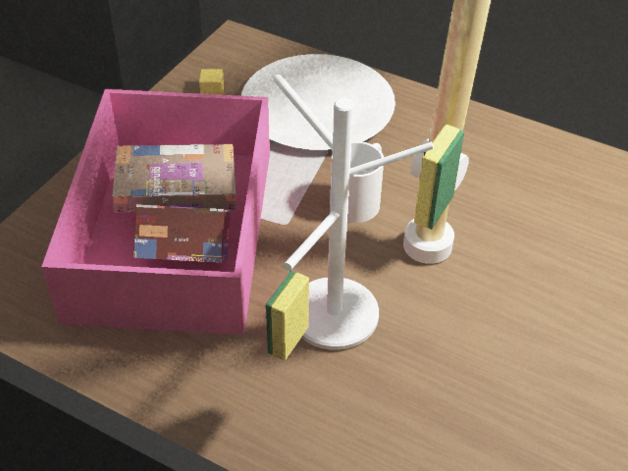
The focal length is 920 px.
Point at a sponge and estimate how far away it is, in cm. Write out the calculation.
Location: (439, 177)
Opposite edges: (429, 227), (446, 125)
Apparent size = √((446 − 429)² + (227 − 125)²) = 103 px
Real size ≈ 13.0 cm
Depth = focal length × real size / apparent size = 920 × 13.0 / 103 = 116.1 cm
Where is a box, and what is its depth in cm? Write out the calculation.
Location: (182, 234)
Opposite edges: (134, 231), (227, 236)
Apparent size = √((227 − 134)² + (236 − 231)²) = 93 px
Real size ≈ 13.2 cm
Depth = focal length × real size / apparent size = 920 × 13.2 / 93 = 130.6 cm
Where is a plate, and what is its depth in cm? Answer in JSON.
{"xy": [320, 94], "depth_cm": 165.5}
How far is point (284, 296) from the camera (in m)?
1.047
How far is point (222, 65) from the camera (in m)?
1.721
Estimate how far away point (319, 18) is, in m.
3.005
